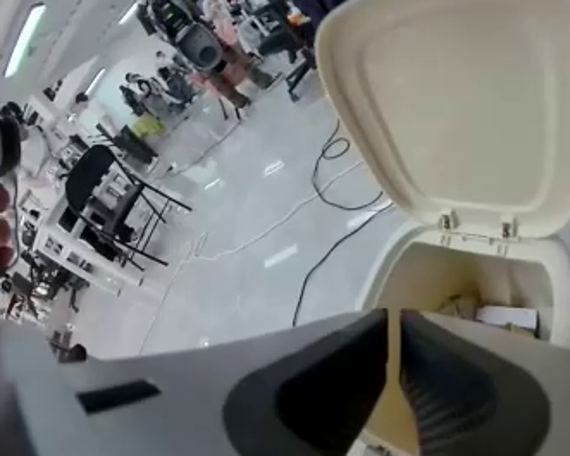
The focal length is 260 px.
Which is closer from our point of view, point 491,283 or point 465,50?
point 465,50

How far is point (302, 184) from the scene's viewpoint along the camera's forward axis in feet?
4.059

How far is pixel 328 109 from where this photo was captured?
1.501 m

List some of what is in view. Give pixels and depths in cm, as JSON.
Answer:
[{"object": "raised lid", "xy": [465, 98], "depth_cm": 12.7}]

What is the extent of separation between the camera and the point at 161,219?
208.8cm

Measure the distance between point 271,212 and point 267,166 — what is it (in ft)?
1.344

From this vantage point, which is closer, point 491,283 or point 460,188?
point 460,188

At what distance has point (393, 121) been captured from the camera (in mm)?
189

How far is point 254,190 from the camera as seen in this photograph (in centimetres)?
150.8

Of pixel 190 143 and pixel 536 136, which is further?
pixel 190 143

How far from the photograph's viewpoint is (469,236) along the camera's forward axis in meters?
0.225

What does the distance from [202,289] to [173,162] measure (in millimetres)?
2281

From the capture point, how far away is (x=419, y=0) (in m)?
0.088

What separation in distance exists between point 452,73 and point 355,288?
724mm

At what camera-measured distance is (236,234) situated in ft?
4.515

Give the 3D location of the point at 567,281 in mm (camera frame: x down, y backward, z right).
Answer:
(62, -137, 232)

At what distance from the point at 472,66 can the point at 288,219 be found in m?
1.066

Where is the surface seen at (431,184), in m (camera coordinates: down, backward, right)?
(-0.040, -0.222, 0.139)
